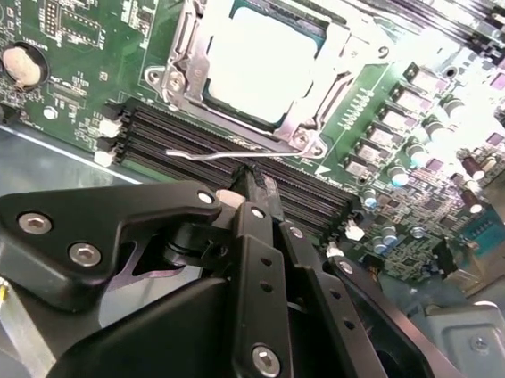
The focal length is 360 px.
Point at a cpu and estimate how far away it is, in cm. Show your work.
Pixel: (258, 61)
Edges: (212, 44), (307, 88)
Apparent span = √((307 − 212)² + (88 − 44)²) = 105 px
True span ≈ 4.8 cm
Distance from the camera = focal length × true span / apparent span = 360 × 4.8 / 105 = 16.5 cm
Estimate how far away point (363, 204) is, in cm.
20.3
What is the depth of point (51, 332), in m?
0.066
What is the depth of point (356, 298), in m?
0.109
